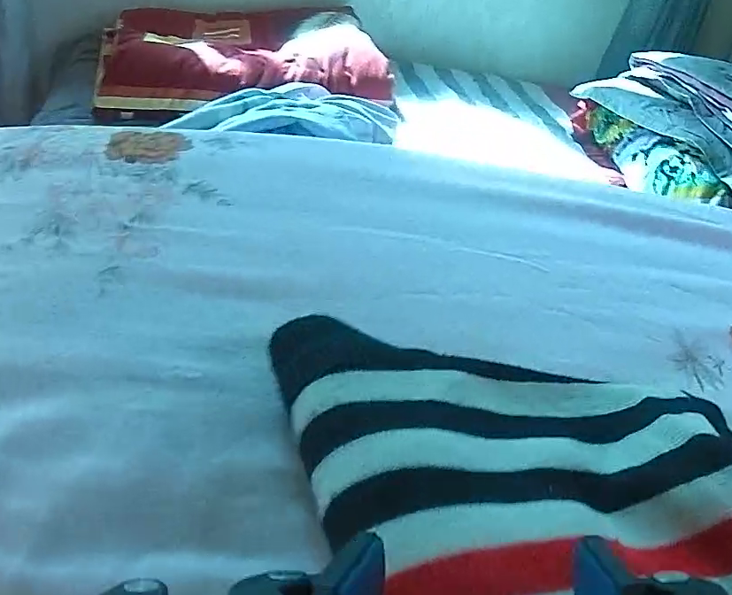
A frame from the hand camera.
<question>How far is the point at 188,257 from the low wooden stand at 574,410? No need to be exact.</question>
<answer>No low wooden stand visible.</answer>
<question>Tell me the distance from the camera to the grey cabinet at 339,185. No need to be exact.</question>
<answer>Not in the image.</answer>
<question>If you measured from the camera, would the point at 443,109 or the small knit sweater at 527,474 be closer?</question>
<answer>The small knit sweater at 527,474.</answer>
<question>Find the distance between the point at 148,313 and the camera. No need to be exact.</question>
<answer>30 centimeters.</answer>
<question>Locate the flowered bed sheet with one point.</question>
<answer>57,341</answer>
<question>Tell which is farther away: the point at 596,64 or the point at 258,478.</question>
<answer>The point at 596,64.</answer>
